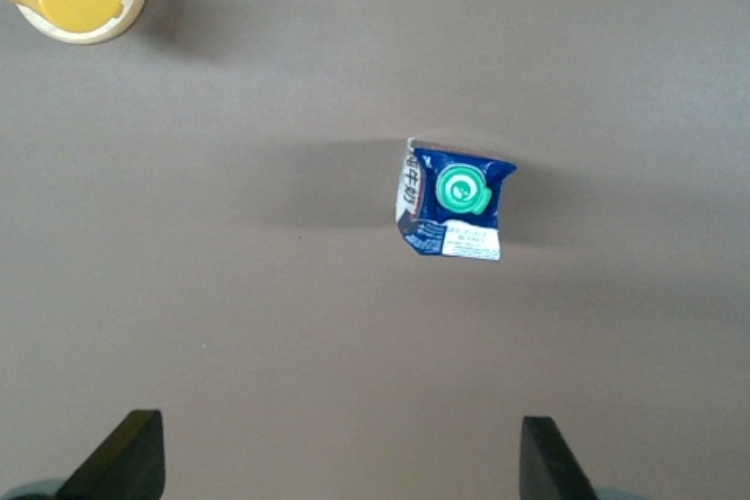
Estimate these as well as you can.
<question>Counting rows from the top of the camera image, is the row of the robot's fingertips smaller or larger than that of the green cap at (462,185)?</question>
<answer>larger</answer>
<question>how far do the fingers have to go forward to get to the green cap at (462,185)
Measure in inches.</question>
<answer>11.6in</answer>
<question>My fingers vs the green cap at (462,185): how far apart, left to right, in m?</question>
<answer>right by 0.070m</answer>
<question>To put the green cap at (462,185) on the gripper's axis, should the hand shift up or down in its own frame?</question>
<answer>up</answer>
